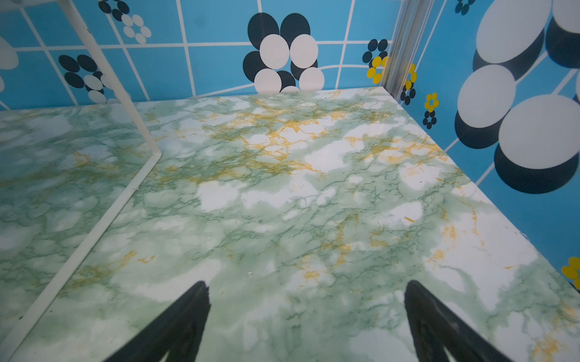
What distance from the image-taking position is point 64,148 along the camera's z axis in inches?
10.64

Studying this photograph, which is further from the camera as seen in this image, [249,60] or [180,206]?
[249,60]

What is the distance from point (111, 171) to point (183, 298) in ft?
0.83

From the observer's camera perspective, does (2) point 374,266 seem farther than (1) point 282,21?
No

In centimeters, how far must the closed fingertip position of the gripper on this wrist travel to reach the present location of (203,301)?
4.6

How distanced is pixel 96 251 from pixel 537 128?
1.547 feet

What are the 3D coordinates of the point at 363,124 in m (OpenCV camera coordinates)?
(0.096, -0.077, 0.331)

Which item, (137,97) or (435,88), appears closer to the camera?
(435,88)

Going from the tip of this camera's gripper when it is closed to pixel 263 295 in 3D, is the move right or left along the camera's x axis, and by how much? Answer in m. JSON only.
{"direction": "left", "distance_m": 0.031}

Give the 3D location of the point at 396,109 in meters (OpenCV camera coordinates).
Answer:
(0.164, -0.109, 0.365)

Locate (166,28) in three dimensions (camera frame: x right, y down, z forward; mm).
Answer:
(-225, -225, 333)

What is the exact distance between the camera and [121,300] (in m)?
0.16

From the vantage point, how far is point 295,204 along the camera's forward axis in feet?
0.73

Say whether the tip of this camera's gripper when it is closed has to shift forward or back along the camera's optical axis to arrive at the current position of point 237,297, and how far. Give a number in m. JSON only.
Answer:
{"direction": "forward", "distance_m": 0.068}

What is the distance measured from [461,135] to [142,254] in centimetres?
43.8

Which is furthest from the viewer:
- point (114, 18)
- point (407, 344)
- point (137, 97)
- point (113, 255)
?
point (137, 97)

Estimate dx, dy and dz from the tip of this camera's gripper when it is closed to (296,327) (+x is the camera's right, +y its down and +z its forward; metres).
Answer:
(-0.005, 0.055, 0.056)

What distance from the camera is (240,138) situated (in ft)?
0.98

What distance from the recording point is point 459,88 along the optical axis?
320mm

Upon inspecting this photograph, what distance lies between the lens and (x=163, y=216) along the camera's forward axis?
208 millimetres

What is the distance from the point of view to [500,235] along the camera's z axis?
20.6cm

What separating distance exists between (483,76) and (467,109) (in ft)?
0.15

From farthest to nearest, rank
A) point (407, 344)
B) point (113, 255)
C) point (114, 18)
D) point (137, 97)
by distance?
point (137, 97) → point (114, 18) → point (113, 255) → point (407, 344)

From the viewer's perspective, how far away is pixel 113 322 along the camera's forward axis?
14.9 centimetres

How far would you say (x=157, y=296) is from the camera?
0.16 m

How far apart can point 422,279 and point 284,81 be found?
39.1cm

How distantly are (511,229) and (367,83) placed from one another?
1.166 ft
